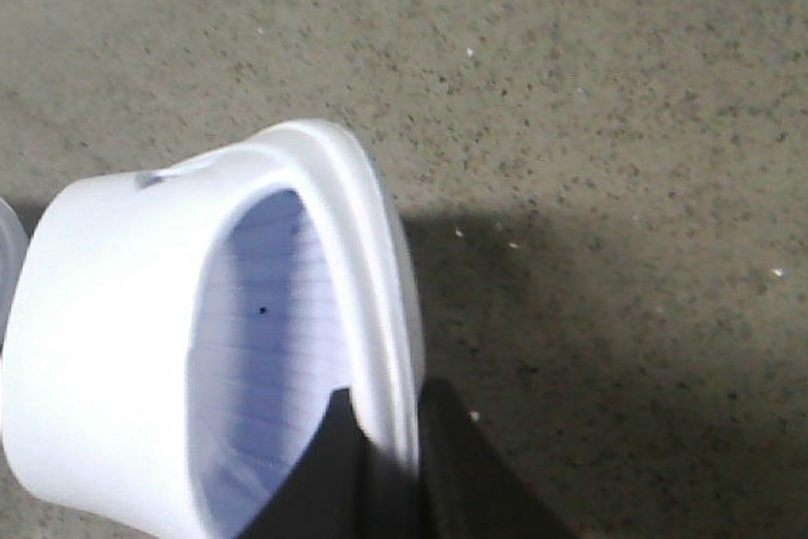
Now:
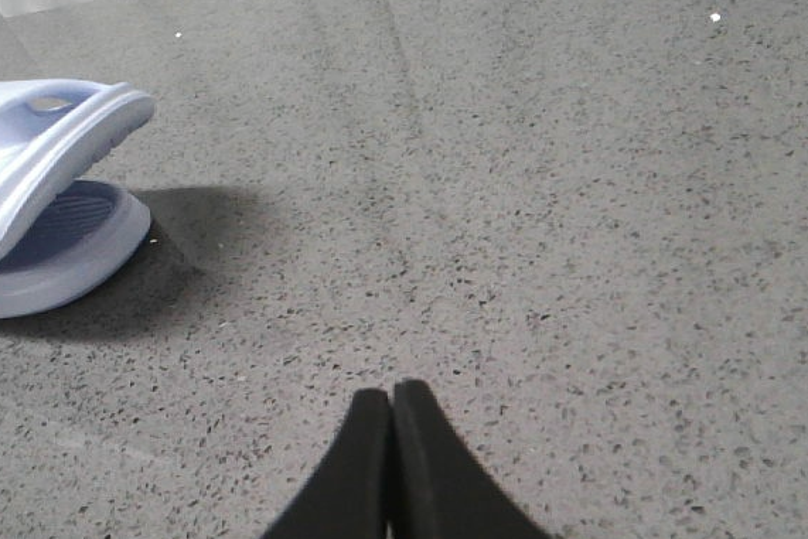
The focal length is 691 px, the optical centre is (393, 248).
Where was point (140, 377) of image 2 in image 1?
hidden
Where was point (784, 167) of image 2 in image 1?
[775, 161]
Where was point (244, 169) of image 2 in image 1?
hidden
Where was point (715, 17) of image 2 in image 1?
out of view
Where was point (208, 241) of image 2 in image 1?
hidden
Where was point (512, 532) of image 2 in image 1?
on the gripper
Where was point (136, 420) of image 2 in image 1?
hidden
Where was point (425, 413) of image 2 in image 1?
on the gripper
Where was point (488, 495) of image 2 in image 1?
on the gripper
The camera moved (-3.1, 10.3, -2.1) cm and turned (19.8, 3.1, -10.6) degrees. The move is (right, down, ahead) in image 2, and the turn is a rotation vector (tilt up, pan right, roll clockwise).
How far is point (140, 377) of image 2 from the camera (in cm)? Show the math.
Same point in image 1: hidden, so can't triangulate
Depth: about 26.5 cm
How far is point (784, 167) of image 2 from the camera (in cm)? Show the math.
Same point in image 1: (775, 161)
Lens distortion: small
With the camera's turn undone = (775, 161) rotated by (-19.8, -3.1, 10.6) degrees = (727, 470)
Parallax in y = 470 - 167 = 303 px
Pixels from centre = 470 - 248 = 222 px
Depth = (focal length * move down - pixels from centre * move ahead) / parallax = (691 * 10.3 - 222 * (-2.1)) / 303 = (7117.3 - (-466.2)) / 303 = 7583.5 / 303 = 25.0 cm
